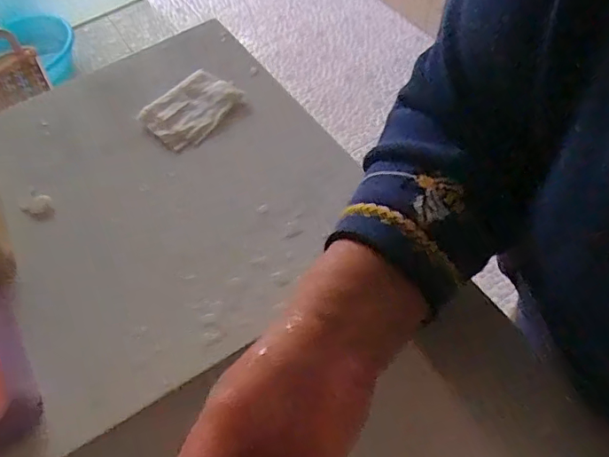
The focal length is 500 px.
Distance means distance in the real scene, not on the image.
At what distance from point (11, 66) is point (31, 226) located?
646 millimetres

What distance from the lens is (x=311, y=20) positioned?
192.9cm

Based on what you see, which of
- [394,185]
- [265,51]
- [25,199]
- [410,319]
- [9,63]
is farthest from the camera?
[265,51]

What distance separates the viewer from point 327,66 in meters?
1.855

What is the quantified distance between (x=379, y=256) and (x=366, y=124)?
4.525ft

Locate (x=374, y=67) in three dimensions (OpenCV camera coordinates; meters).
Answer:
(0.245, -0.566, 1.793)

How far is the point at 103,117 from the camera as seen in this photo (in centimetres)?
52.7

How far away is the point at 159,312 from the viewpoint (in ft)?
1.298

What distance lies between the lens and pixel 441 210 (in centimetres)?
28.8

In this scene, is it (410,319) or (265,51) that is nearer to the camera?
(410,319)

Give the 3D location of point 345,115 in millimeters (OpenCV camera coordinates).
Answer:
(131, -366, 1645)

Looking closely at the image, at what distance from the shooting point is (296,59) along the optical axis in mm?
1805

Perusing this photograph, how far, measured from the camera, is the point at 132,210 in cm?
44.9

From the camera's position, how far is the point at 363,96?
1692 millimetres

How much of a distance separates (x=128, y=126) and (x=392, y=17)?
1644 millimetres

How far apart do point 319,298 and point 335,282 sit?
13mm

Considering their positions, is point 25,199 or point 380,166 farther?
point 25,199

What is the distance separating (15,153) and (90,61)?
151.8 centimetres

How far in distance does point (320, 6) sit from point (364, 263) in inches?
76.13

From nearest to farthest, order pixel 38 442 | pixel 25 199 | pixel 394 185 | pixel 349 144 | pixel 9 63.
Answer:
1. pixel 394 185
2. pixel 38 442
3. pixel 25 199
4. pixel 9 63
5. pixel 349 144

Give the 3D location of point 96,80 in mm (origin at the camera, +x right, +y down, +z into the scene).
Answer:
(-229, -163, 534)

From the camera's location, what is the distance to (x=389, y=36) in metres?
1.869

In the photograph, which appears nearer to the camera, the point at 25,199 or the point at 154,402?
the point at 154,402
